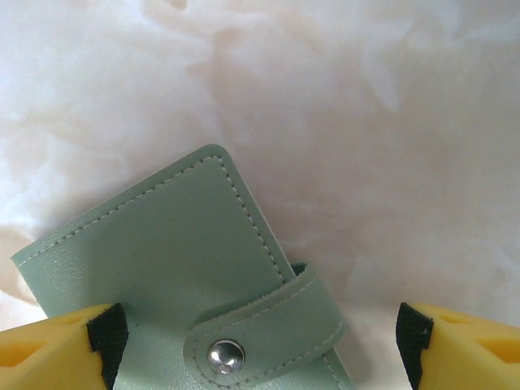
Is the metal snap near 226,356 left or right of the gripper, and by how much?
0.4 inches to the left
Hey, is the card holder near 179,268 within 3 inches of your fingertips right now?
Yes
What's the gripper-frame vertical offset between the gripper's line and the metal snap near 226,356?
0.4 inches down
